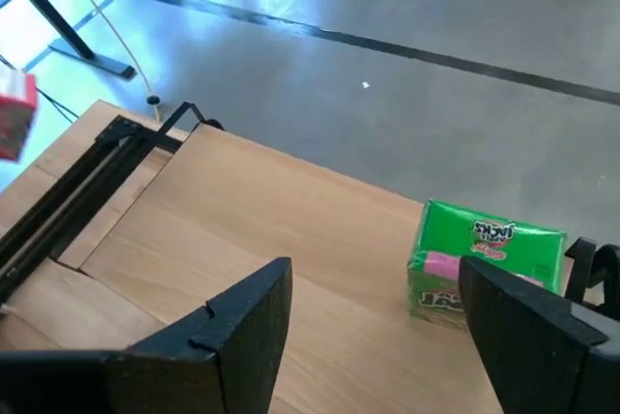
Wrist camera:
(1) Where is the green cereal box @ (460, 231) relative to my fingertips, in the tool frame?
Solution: The hand-frame displacement from the fingertips to the green cereal box @ (460, 231) is 4.8 centimeters right, 2.2 centimeters down and 7.7 centimeters forward.
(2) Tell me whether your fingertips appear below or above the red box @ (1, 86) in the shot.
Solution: In the shot, the fingertips are below the red box @ (1, 86).
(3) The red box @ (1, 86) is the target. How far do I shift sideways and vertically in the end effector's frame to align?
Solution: To line the gripper up with the red box @ (1, 86) in its own frame, it should move 28.1 centimeters left and 4.2 centimeters up.
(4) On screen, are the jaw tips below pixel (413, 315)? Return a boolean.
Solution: False.
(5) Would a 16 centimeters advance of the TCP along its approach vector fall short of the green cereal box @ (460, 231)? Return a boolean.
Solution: False
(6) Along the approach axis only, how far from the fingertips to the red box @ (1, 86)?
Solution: Close to 20.8 centimeters.
